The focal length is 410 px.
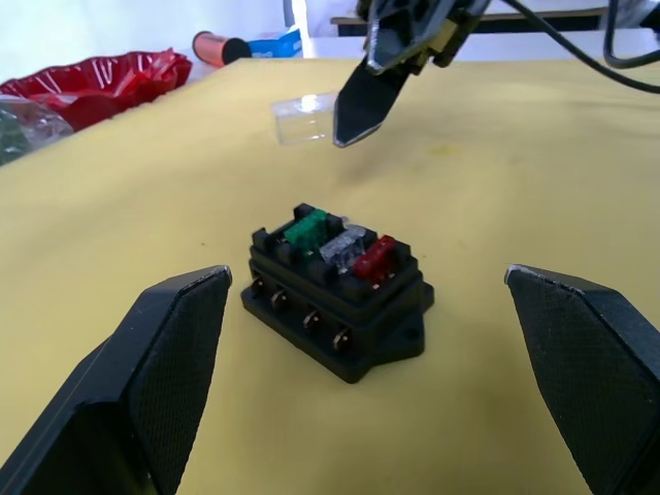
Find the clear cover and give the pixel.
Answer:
[302,119]

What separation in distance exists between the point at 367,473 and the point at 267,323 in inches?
2.81

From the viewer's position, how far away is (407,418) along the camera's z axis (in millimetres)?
125

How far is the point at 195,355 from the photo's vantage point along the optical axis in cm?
7.9

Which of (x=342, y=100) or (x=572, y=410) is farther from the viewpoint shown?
(x=342, y=100)

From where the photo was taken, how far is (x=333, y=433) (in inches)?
4.87

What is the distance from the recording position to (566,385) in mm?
78

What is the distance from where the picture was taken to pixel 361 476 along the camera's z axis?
110mm

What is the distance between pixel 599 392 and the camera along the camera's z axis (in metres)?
0.07

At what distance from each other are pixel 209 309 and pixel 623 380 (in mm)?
76

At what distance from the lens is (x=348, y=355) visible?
0.463 ft

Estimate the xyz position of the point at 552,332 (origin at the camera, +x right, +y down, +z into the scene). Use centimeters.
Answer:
(4.6, 1.8, 8.4)

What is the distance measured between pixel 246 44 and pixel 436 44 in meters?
0.50

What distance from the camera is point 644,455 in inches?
2.37

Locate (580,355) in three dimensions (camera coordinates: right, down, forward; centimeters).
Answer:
(4.5, 2.0, 7.4)

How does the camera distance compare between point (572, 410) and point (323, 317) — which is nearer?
point (572, 410)

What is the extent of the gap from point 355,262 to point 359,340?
26mm

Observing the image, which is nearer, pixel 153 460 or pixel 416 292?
pixel 153 460
